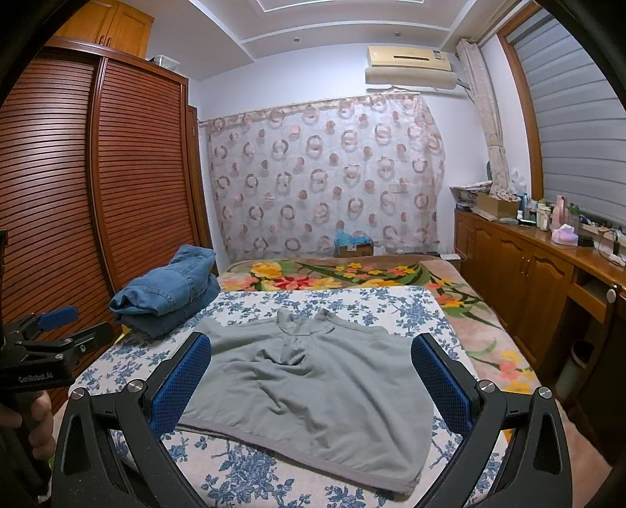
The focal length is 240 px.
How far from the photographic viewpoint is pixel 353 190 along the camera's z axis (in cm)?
206.3

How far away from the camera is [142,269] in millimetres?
1026

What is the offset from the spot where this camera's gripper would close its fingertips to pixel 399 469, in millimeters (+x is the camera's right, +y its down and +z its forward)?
(64, 115, 3)

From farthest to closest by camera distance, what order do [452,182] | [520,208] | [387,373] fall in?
[452,182] > [520,208] > [387,373]

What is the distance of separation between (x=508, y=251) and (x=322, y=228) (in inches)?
61.25

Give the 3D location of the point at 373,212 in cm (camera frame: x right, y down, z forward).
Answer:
(52.3, -49.0, 208.0)

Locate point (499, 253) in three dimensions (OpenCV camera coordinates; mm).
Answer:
(1178, -97, 1246)

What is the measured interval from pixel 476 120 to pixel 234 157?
7.516 feet

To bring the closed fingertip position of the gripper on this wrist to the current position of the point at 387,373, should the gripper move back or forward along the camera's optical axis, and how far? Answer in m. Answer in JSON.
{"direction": "forward", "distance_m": 0.113}

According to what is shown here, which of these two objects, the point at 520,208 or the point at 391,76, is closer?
the point at 520,208

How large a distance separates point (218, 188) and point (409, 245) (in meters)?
1.896

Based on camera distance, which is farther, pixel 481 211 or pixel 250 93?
pixel 250 93

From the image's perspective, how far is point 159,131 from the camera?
3.425 ft

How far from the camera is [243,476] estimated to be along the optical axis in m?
0.138

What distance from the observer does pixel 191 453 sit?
0.500ft

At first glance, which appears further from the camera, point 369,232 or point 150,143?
point 369,232

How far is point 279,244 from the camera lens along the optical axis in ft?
7.699

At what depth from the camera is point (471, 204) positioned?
1.656 meters

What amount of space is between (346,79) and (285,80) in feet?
1.845

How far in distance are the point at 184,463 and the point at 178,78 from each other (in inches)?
71.34

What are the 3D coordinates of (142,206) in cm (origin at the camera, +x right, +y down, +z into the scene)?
(-87.4, -31.8, 101.7)

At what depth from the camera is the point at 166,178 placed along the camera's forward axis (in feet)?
3.850

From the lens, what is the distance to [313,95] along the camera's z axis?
1.827m

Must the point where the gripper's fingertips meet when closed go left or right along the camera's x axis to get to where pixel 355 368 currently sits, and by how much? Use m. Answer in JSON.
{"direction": "right", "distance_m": 0.046}

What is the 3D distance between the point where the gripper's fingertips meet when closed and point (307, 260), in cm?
144.2

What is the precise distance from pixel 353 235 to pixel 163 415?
2182 millimetres

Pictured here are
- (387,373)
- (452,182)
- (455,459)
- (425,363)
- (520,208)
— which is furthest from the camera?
(452,182)
